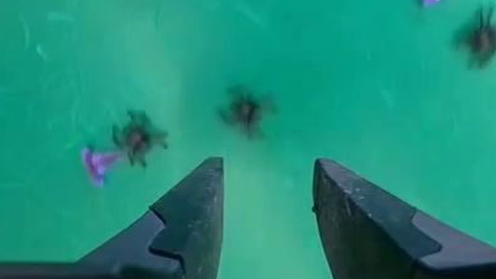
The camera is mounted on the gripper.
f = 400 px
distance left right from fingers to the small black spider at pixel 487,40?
5.2 inches to the right

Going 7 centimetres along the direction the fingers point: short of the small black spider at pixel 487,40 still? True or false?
true

